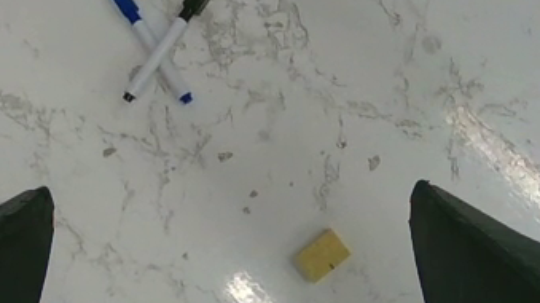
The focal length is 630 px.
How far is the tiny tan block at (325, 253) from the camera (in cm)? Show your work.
Actual size ≈ 3.4 cm
Edge pixels: (301, 273), (341, 241)
Apparent size = √((341 − 301)² + (273 − 241)²) = 51 px
Distance = focal length × actual size / apparent size = 630 × 3.4 / 51 = 42.0 cm
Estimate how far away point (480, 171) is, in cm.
42.4
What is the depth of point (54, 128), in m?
0.465
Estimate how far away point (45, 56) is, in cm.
47.5
